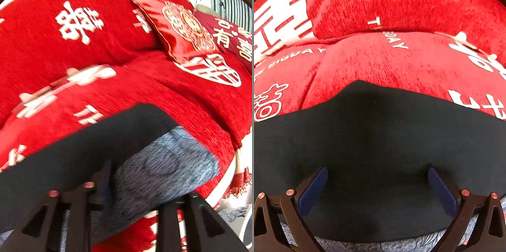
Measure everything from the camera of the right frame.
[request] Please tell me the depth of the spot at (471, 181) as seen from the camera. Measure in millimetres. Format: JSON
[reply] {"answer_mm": 95}
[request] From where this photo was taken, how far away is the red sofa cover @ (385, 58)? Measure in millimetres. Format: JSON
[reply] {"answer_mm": 189}
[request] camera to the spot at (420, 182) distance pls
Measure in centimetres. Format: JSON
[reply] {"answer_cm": 9.9}
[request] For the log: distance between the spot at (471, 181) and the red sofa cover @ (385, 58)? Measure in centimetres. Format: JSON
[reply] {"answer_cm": 22.3}
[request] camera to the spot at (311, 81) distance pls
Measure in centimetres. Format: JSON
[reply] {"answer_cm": 20.6}
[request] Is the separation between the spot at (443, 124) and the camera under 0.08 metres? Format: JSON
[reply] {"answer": false}
